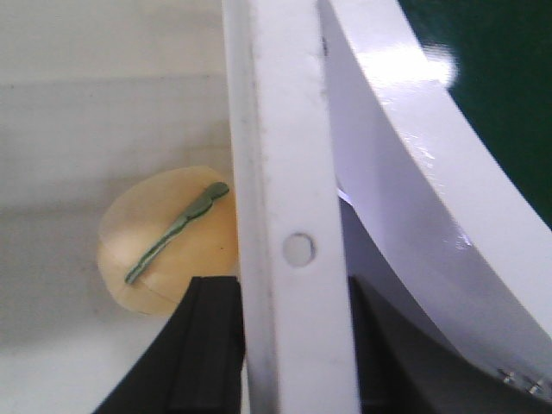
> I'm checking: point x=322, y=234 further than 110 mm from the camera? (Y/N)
N.
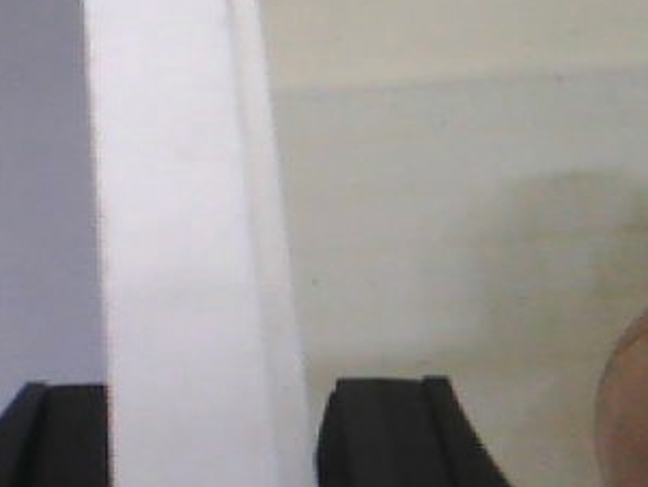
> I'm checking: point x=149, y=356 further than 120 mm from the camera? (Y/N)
N.
